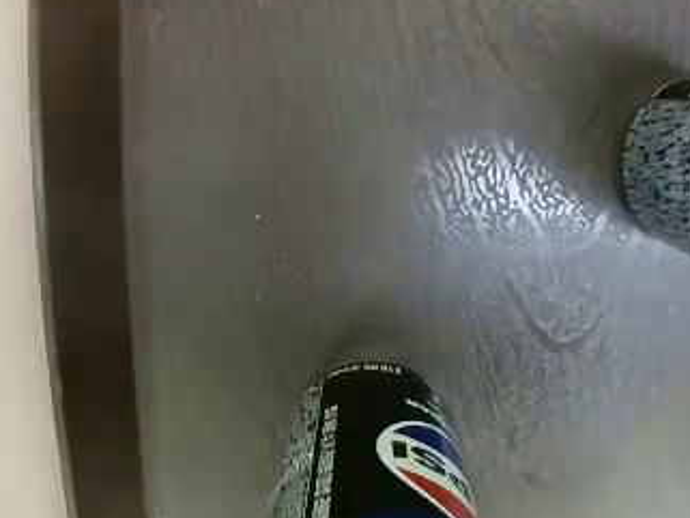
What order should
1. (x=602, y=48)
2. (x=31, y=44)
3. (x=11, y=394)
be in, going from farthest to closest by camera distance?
1. (x=11, y=394)
2. (x=602, y=48)
3. (x=31, y=44)

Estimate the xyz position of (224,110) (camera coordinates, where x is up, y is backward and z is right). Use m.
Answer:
(0.043, -0.219, -0.034)

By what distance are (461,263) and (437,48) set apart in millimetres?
64

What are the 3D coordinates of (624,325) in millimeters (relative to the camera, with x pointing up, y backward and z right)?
(-20, -234, 89)

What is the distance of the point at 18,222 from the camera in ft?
0.748

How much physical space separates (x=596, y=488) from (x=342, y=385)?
102 mm

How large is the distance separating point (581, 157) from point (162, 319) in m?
0.135

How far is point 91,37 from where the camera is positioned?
20.6 cm

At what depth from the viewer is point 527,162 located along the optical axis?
223 mm

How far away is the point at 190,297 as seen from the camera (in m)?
0.231

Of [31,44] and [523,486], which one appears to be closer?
[31,44]

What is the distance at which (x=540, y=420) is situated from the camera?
241mm

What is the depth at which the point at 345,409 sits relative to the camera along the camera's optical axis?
19.7cm

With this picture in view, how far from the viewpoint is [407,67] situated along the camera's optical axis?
217 mm

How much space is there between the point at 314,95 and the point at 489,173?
0.055 meters

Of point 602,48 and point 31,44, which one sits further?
point 602,48

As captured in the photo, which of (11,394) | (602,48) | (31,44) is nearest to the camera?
(31,44)

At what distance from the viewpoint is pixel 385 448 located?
0.171 m

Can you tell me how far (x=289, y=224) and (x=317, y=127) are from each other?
0.029 metres

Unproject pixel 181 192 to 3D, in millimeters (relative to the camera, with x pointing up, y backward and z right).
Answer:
(20, -224, -48)

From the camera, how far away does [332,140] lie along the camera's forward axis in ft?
0.726

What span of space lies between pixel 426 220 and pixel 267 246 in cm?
4.7
